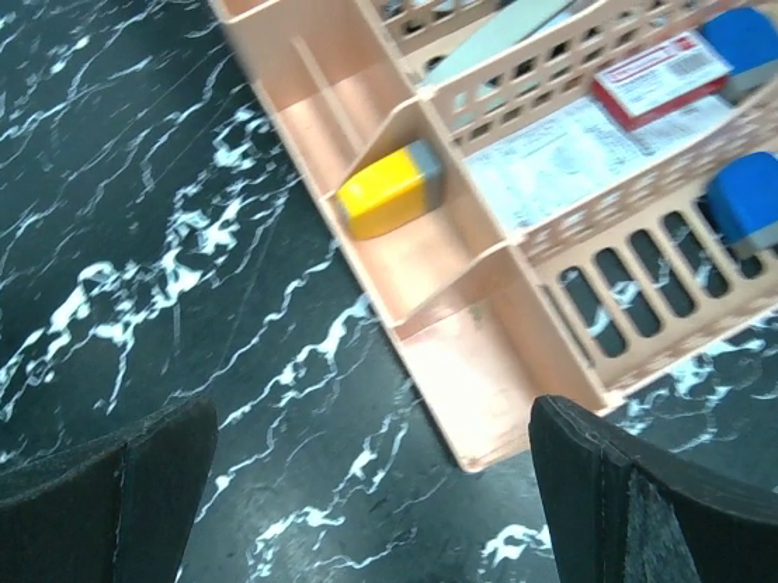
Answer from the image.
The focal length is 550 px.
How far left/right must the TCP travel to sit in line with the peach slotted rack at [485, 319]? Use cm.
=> 5.7 cm right
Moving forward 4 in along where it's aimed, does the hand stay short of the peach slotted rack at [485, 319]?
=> Yes
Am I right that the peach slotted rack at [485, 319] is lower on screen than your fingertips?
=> No
